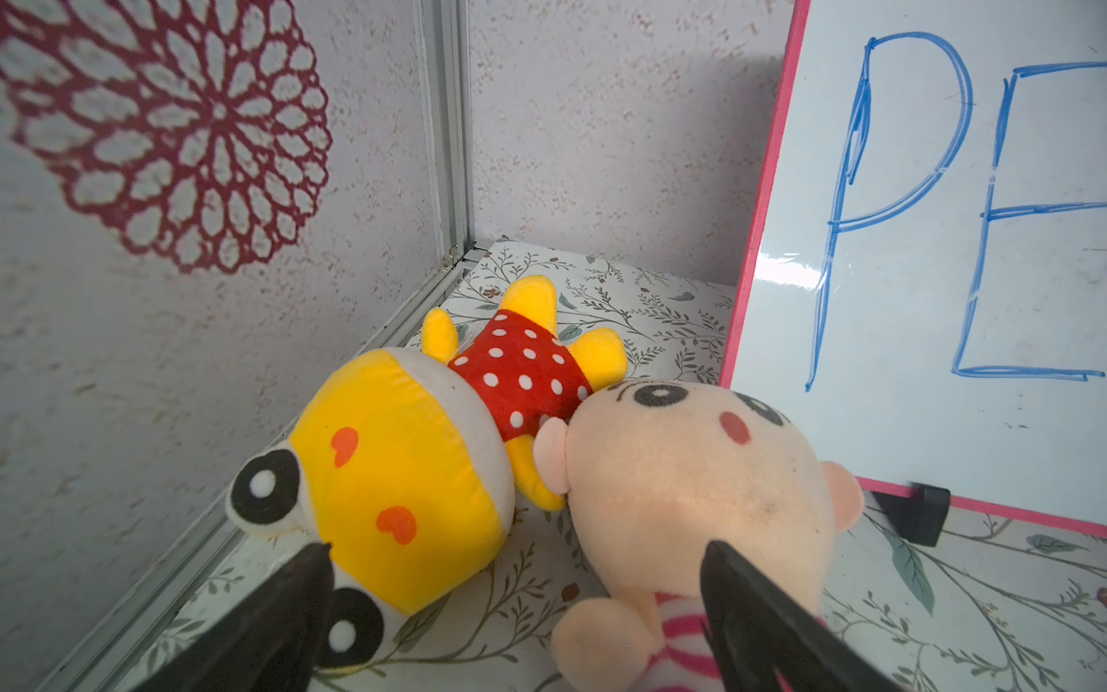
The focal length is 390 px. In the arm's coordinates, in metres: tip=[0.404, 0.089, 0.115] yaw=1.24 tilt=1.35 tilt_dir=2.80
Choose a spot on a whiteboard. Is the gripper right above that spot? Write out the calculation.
Whiteboard: pixel (920, 330)
Spot straight below the gripper: (525, 681)
Gap right in the image ≈ 0.212 m
Gap up in the image ≈ 0.121 m
Image right, in the arm's axes = (cos(yaw), sin(yaw)) = (cos(1.24), sin(1.24)) = (0.325, 0.946)
Image up, in the arm's axes = (-sin(yaw), cos(yaw)) = (-0.946, 0.325)
Move = gap right · image right + gap up · image up = 0.212 · (0.325, 0.946) + 0.121 · (-0.946, 0.325) = (-0.046, 0.240) m
Target = tip + move = (0.404, 0.089) + (-0.046, 0.240) = (0.358, 0.329) m
Distance to move = √((-0.046)² + 0.240²) = 0.244 m
Lined up (within 0.02 m)? 0.244 ≥ 0.02, so no
